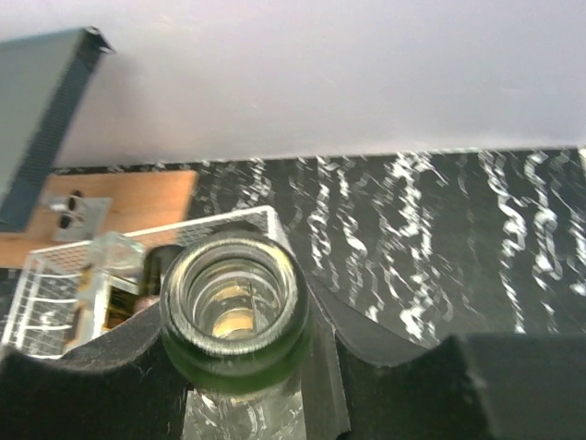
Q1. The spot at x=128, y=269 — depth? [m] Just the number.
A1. 0.502

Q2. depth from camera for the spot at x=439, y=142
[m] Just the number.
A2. 0.678

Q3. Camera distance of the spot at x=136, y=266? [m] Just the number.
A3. 0.512

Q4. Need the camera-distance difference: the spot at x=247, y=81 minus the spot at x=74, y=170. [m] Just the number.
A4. -0.242

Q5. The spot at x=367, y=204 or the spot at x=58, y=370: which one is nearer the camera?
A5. spot at x=58, y=370

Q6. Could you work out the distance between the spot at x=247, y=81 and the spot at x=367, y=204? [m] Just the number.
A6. 0.271

